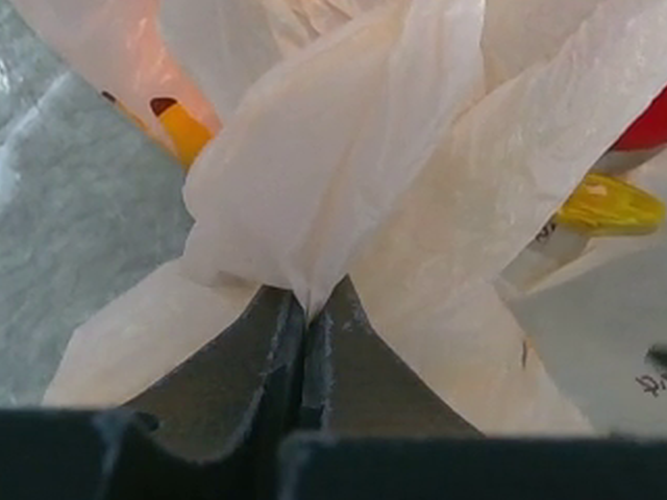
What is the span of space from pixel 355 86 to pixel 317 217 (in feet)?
0.082

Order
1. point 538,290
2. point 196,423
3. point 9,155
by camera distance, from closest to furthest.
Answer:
point 196,423
point 9,155
point 538,290

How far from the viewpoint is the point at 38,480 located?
0.034 m

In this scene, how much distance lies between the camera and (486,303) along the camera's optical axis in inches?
6.94

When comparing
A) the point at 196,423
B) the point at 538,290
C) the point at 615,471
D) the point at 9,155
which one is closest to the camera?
the point at 615,471

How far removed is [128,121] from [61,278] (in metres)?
0.060

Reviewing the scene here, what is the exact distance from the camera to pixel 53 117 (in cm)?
28.4

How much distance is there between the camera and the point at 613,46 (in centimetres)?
16.0

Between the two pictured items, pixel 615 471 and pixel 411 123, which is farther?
pixel 411 123

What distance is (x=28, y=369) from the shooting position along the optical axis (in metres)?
0.292

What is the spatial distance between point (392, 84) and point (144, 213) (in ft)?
0.565

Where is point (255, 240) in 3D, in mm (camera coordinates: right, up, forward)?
(-14, 2, 148)

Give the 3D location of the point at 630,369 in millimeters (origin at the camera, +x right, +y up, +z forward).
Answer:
(123, -49, 341)

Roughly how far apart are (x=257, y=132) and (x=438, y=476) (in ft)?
0.396

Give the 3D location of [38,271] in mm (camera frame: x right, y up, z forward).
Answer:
(-103, -7, 289)

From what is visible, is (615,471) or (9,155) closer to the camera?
(615,471)

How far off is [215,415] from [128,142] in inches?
8.99

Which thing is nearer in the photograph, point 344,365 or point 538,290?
point 344,365

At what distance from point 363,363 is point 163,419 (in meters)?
0.026

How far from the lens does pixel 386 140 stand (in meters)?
0.146

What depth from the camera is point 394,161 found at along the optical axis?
0.478 feet

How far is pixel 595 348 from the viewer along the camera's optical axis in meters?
0.335

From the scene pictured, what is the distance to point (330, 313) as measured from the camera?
115 millimetres
